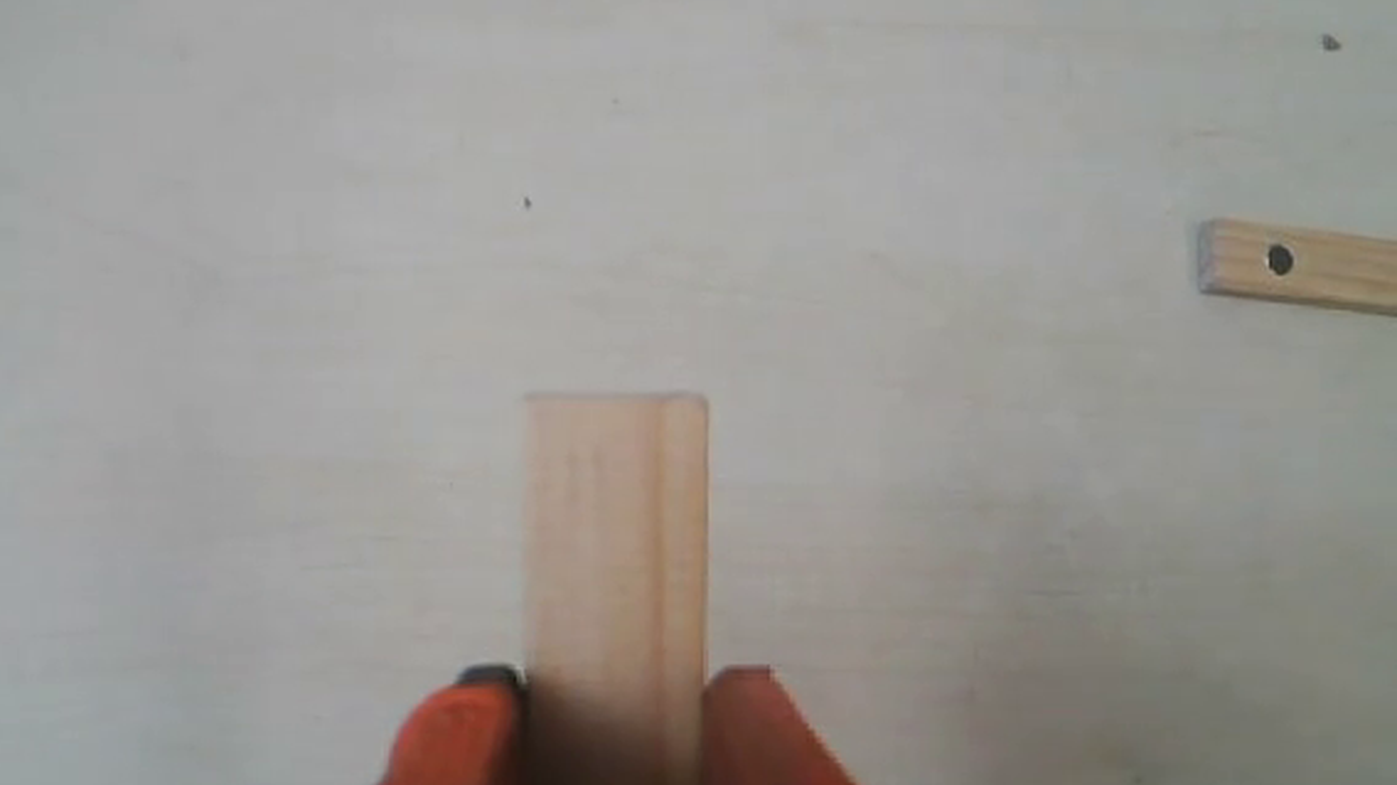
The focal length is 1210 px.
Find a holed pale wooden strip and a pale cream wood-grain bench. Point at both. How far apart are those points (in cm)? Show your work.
Holed pale wooden strip: pixel (1294, 266), depth ≈ 31.5 cm
Pale cream wood-grain bench: pixel (193, 266), depth ≈ 26.2 cm
Offset across the image ≈ 26.7 cm
Depth offset = 31.5 - 26.2 = 5.3 cm
Straight-line distance = sqrt(offset across the image^2 + depth offset^2) = sqrt(26.7^2 + 5.3^2) = 27.2 cm
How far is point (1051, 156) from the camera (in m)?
0.313
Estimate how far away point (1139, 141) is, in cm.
32.0
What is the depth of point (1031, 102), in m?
0.315
